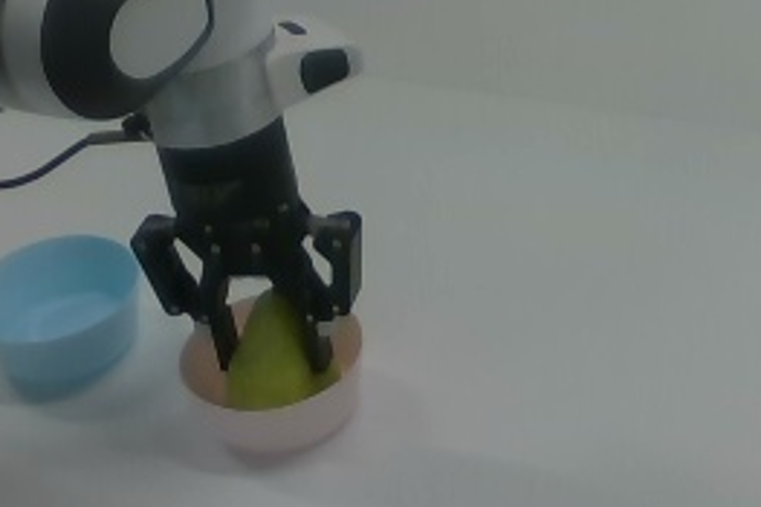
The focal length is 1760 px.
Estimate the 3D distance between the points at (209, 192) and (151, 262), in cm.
9.1
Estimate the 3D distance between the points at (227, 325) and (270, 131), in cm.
15.2
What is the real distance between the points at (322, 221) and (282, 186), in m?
0.04
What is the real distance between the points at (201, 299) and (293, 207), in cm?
9.3
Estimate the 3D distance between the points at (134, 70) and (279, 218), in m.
0.18
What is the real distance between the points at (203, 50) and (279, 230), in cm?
13.3
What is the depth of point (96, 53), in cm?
84.7
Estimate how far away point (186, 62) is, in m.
0.94
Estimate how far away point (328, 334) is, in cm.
105.8
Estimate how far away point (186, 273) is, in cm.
107.9
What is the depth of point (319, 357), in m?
1.06
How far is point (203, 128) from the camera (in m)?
0.96
